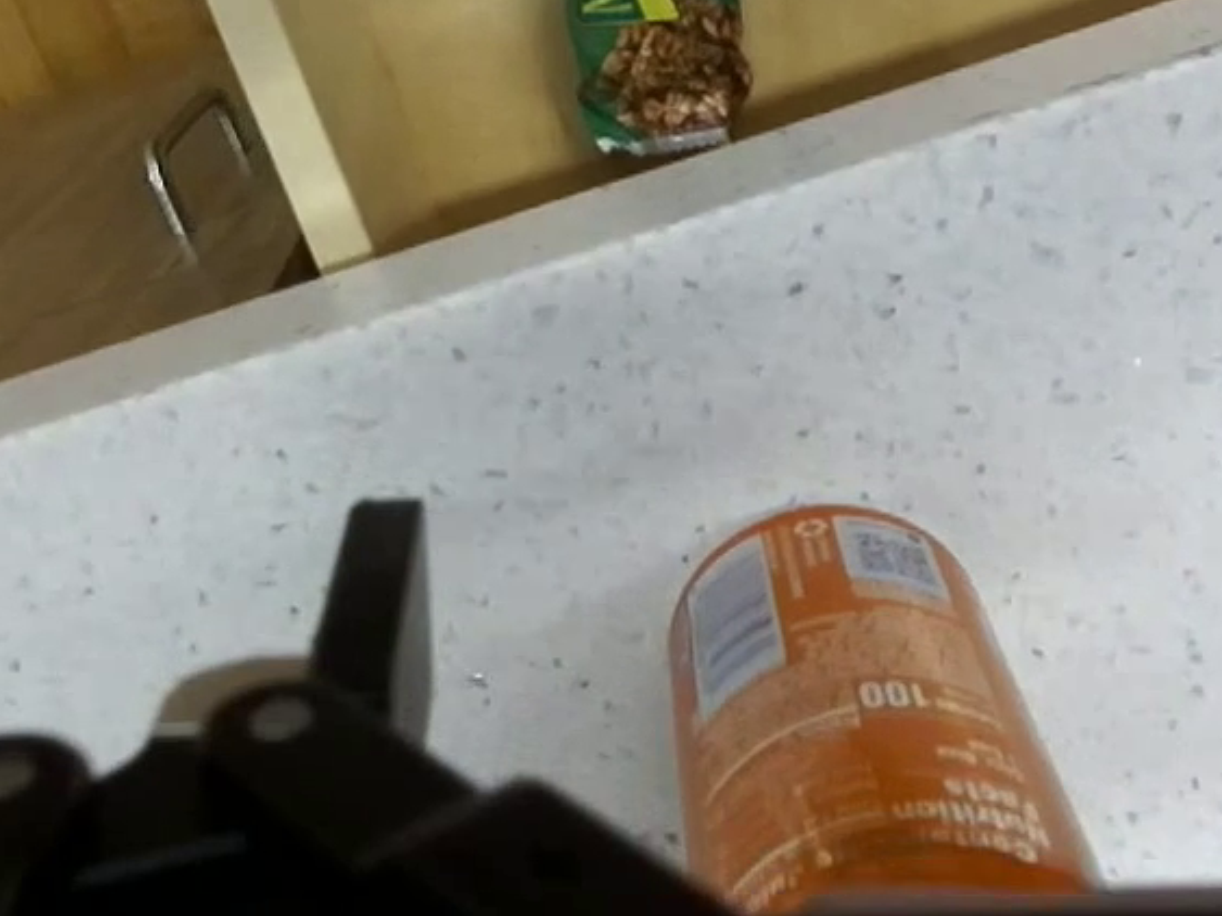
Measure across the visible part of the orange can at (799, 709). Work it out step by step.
Real span: about 5.1 cm
Edge pixels: (677, 719), (1016, 693)
Apparent span = sqrt((1016 - 677)^2 + (719 - 693)^2) = 340 px
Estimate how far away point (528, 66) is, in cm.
40.3
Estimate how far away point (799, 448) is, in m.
0.27
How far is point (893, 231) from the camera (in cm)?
25.8
